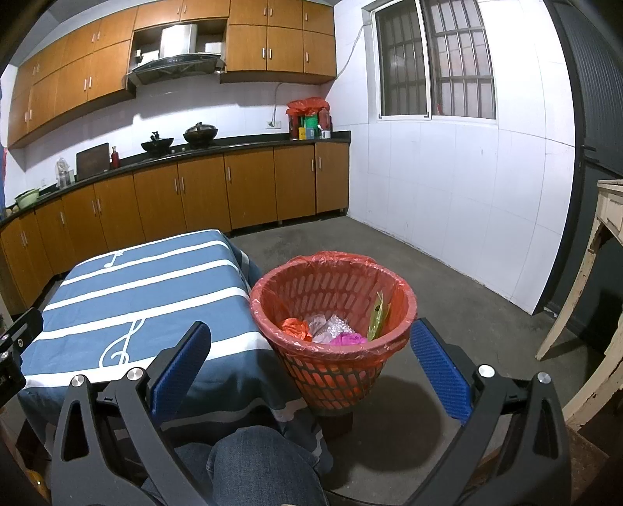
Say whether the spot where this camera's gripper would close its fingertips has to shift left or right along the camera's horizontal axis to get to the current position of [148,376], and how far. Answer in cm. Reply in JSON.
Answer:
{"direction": "left", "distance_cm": 6.1}

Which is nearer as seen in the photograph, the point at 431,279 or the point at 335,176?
the point at 431,279

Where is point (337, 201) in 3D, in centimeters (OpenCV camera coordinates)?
(25.8, -51.0, 231.4)

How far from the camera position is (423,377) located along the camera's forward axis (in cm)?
72.9

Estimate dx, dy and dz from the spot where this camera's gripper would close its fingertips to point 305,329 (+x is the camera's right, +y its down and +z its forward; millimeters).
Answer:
(-13, 116, 335)

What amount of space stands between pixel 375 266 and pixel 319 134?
210.3 centimetres

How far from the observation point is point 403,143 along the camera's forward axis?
61.24 inches

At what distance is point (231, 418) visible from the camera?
293 millimetres

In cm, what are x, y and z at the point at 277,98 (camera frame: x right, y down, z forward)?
(-35.7, -163.9, 214.8)

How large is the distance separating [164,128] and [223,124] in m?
0.612

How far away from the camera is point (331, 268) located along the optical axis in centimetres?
52.3

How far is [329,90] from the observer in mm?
2148

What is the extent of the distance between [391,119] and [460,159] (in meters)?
0.704

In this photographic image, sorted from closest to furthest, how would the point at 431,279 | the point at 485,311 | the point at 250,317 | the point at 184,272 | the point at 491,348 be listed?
the point at 250,317, the point at 184,272, the point at 491,348, the point at 485,311, the point at 431,279

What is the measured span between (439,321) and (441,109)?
1.478 m

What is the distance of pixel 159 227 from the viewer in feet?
5.408

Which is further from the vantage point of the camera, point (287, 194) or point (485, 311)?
point (287, 194)

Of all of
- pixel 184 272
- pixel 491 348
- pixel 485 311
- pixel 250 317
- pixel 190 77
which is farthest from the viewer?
pixel 190 77

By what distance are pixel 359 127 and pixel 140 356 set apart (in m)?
2.228

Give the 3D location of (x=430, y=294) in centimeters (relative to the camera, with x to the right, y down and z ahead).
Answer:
(65.6, 22.6, 119.7)

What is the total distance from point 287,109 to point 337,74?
65.3 cm

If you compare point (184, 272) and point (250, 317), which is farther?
point (184, 272)

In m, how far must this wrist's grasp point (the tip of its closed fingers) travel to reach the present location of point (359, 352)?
0.187

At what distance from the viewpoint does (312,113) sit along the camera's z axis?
7.038 feet

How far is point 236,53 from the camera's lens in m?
1.487

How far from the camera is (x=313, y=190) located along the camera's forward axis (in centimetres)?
215.5

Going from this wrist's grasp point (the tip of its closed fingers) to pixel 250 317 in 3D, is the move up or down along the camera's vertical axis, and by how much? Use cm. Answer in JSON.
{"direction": "down", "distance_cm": 6.3}
